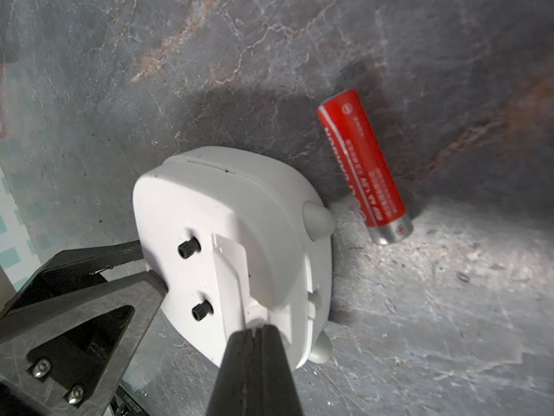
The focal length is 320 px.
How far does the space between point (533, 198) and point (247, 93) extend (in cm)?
10.1

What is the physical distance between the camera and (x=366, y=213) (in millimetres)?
107

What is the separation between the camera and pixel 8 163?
44.6 centimetres

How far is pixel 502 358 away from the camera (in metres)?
0.115

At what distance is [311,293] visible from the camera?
127 millimetres

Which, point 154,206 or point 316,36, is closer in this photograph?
point 316,36

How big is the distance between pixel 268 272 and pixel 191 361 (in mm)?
208

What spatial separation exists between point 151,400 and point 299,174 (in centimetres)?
39.6

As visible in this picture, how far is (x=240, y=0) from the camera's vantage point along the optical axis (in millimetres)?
117

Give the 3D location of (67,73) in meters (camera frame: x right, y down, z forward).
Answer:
(-0.163, -0.097, 0.226)

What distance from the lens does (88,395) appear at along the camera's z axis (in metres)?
0.158

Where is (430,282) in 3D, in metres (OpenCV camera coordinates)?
(0.053, 0.023, 0.119)

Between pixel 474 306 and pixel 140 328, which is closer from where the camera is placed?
pixel 474 306

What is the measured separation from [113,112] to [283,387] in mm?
199

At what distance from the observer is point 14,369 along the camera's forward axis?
14.1cm

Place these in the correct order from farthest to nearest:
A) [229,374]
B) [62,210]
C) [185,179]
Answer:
[62,210] → [185,179] → [229,374]

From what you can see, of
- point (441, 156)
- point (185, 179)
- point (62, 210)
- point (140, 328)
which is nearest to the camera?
point (441, 156)

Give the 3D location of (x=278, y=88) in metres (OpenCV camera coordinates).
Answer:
(0.000, -0.044, 0.123)

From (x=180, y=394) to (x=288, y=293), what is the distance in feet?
0.904

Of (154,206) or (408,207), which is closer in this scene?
(408,207)

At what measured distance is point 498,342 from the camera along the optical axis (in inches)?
4.46

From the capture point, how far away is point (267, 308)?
11.6cm

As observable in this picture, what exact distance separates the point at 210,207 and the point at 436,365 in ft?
0.334
